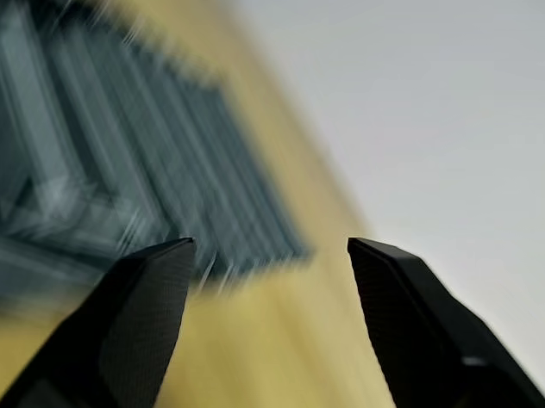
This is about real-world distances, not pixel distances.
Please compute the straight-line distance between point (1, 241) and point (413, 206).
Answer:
28.3 inches
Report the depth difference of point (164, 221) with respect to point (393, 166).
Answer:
-19.5 inches
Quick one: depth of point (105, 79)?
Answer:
8.1 inches
